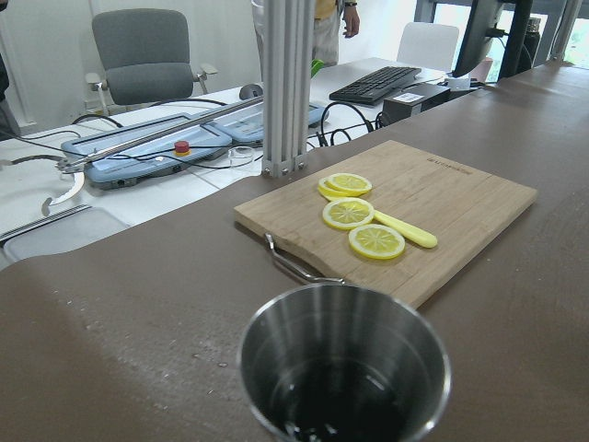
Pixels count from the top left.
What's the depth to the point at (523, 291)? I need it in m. 0.420 meters
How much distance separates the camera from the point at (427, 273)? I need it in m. 0.417 meters
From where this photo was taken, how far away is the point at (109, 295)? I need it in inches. 16.1 inches
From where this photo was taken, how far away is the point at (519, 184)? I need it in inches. 22.2 inches
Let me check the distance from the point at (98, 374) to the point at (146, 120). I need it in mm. 761 millimeters
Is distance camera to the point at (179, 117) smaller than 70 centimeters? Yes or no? No
